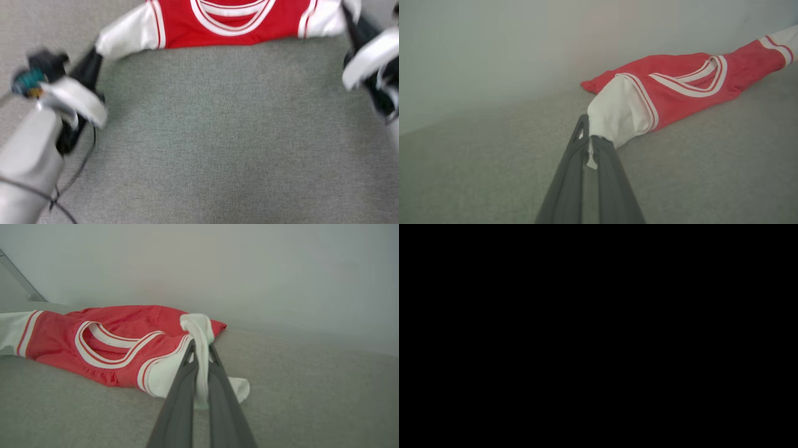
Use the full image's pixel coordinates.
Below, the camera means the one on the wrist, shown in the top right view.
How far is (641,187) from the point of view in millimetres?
145

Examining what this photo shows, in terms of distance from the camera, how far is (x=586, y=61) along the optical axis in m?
0.45

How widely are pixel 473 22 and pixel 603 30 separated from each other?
0.972 ft

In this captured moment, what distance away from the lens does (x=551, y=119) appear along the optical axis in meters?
0.22

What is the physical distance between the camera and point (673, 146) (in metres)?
0.18

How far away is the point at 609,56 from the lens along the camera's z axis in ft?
1.52

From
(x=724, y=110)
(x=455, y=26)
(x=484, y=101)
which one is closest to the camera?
(x=724, y=110)

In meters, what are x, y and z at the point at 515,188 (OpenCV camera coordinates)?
(-0.082, 0.081, 0.150)

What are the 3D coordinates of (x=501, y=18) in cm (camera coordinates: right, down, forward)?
(-21.0, -19.5, 32.6)

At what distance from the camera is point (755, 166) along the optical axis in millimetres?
155

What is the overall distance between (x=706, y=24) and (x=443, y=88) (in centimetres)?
79.2

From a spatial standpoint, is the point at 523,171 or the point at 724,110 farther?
the point at 724,110

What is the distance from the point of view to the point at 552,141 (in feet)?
0.63

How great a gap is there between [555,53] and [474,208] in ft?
1.20

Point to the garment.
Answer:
(679, 81)

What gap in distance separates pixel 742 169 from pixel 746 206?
3.9cm

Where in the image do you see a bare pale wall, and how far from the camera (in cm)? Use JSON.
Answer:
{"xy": [523, 46], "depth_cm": 37.6}

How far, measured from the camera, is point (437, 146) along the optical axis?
195 mm

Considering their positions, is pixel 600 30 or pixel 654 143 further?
pixel 600 30
